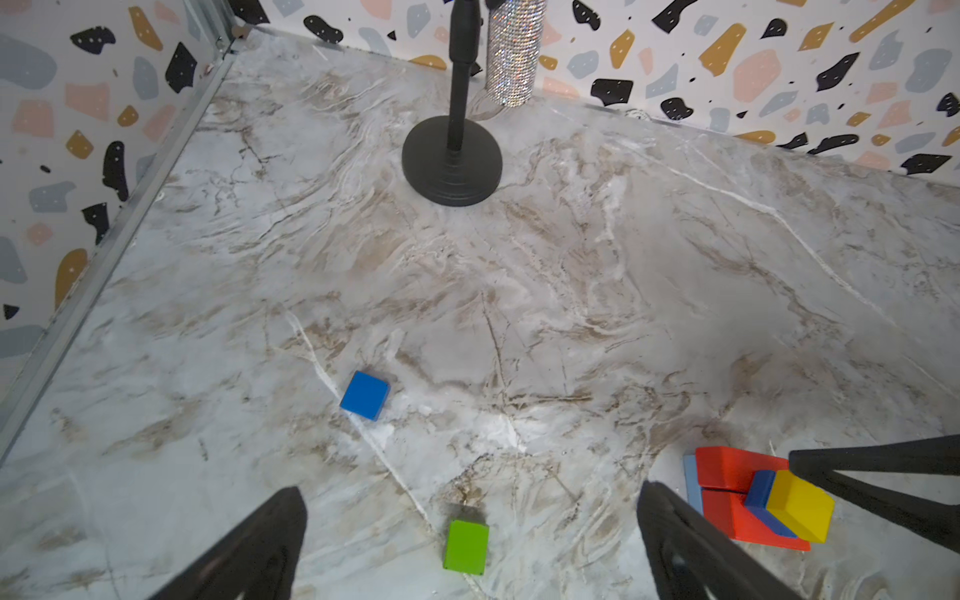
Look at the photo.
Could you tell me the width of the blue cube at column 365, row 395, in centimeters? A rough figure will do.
3 cm
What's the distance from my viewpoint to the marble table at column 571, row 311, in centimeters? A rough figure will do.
34 cm
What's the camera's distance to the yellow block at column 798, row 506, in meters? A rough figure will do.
0.23 m
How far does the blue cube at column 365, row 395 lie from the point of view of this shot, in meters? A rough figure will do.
0.27 m
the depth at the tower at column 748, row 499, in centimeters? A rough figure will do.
25 cm
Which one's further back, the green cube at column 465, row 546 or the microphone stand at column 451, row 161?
the microphone stand
